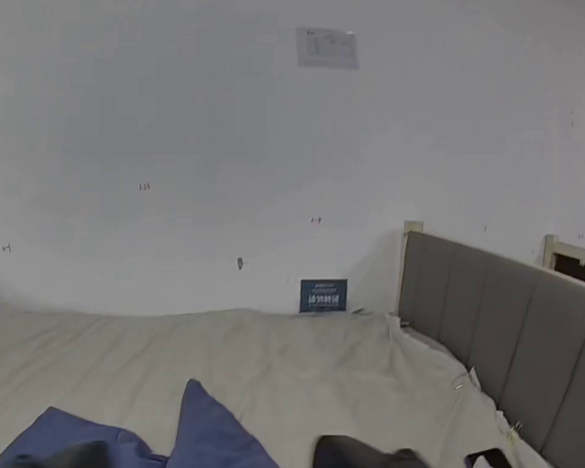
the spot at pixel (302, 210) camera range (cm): 121.7
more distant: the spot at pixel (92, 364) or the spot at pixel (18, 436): spot at pixel (92, 364)
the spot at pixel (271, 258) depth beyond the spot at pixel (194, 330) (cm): 23.2
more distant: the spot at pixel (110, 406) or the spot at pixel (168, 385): spot at pixel (168, 385)
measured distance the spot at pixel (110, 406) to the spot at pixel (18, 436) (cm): 19.9
